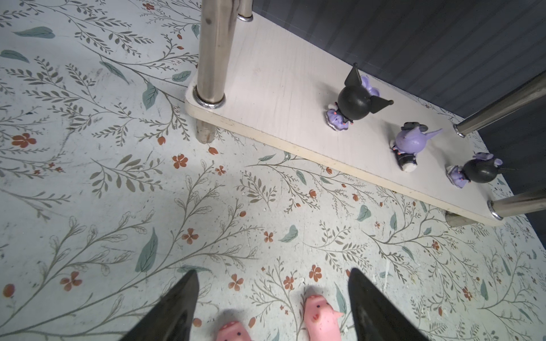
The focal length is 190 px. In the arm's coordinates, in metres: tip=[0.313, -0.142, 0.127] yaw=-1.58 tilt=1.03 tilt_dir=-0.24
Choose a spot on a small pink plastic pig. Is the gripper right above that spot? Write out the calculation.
Small pink plastic pig: at (321, 316)
Spot straight below the gripper: (228, 285)
Offset right in the picture ≈ 0.085 m
Offset up in the picture ≈ -0.025 m
Picture right, in the arm's axes = (cos(yaw), sin(yaw)) = (cos(-1.58), sin(-1.58)) = (-0.009, -1.000)
Picture up, in the arm's axes = (-sin(yaw), cos(yaw)) = (1.000, -0.009)
Move = offset right · picture right + offset up · picture up = 0.085 · (-0.009, -1.000) + (-0.025) · (1.000, -0.009) = (-0.026, -0.085) m
Goal = tip + move = (0.313, -0.142) + (-0.026, -0.085) = (0.287, -0.227) m
Distance to move = √((-0.026)² + (-0.085)²) = 0.089 m
Lined up (within 0.02 m)? 0.089 ≥ 0.02, so no
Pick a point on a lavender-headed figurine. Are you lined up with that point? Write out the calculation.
Lavender-headed figurine: at (408, 143)
Spot straight below the gripper: (228, 285)
Offset right in the picture ≈ 0.195 m
Offset up in the picture ≈ 0.146 m
Picture right, in the arm's axes = (cos(yaw), sin(yaw)) = (cos(-1.58), sin(-1.58)) = (-0.009, -1.000)
Picture up, in the arm's axes = (-sin(yaw), cos(yaw)) = (1.000, -0.009)
Move = offset right · picture right + offset up · picture up = 0.195 · (-0.009, -1.000) + 0.146 · (1.000, -0.009) = (0.144, -0.196) m
Goal = tip + move = (0.313, -0.142) + (0.144, -0.196) = (0.457, -0.338) m
Distance to move = √(0.144² + (-0.196)²) = 0.243 m
Lined up (within 0.02 m)? 0.243 ≥ 0.02, so no
